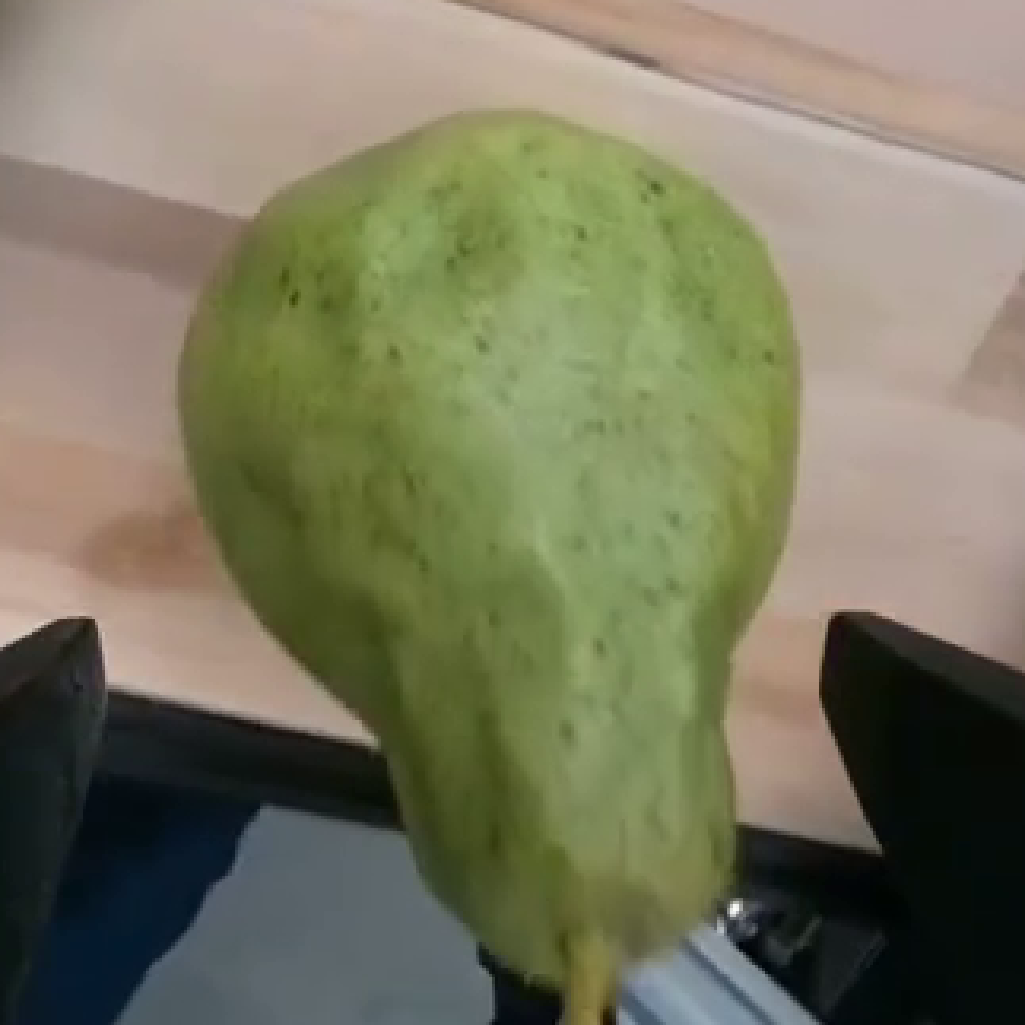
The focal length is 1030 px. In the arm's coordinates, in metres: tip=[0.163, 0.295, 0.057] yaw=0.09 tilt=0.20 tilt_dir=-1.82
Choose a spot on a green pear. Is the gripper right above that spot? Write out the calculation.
Green pear: at (506, 528)
Spot straight below the gripper: (481, 652)
Error right in the image ≈ 0.002 m
Error up in the image ≈ 0.019 m
Image right, in the arm's axes = (cos(yaw), sin(yaw)) = (cos(0.09), sin(0.09)) = (0.996, 0.090)
Image up, in the arm's axes = (-sin(yaw), cos(yaw)) = (-0.090, 0.996)
Move = error right × image right + error up × image up = 0.002 × (0.996, 0.090) + 0.019 × (-0.090, 0.996) = (0.000, 0.019) m
Goal = tip + move = (0.163, 0.295) + (0.000, 0.019) = (0.163, 0.314) m
Length of the move = √(0.000² + 0.019²) = 0.019 m
Lined up (within 0.02 m)? 0.019 < 0.02, so yes
